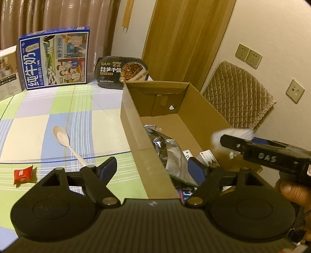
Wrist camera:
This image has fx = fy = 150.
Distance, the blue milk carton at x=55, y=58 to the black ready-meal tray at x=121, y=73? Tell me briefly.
That's roughly 26.9 cm.
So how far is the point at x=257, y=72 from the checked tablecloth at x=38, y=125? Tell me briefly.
I'd say 98.2 cm.
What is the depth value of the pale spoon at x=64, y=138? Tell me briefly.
It's roughly 32.4 cm from the lens.
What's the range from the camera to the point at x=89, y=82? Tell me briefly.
That's 54.0 cm.
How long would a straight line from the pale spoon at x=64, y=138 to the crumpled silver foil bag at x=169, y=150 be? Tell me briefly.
My estimate is 27.1 cm.
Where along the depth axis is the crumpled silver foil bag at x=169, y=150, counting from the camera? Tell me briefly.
The depth is 25.0 cm.
